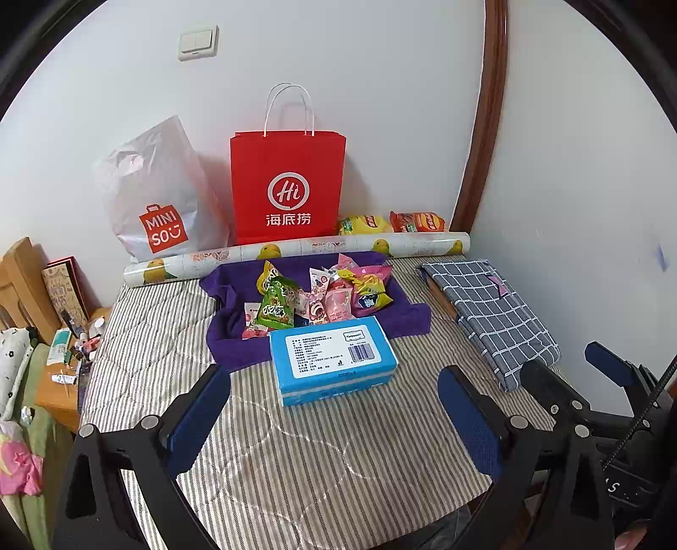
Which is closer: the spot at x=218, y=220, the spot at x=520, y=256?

The spot at x=218, y=220 sits closer.

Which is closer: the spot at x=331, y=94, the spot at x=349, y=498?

The spot at x=349, y=498 sits closer.

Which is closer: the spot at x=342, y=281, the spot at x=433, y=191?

The spot at x=342, y=281 sits closer.

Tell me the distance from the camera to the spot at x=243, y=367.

About 357 mm from the camera.

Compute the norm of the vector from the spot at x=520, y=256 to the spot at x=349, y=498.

The distance is about 736 mm.

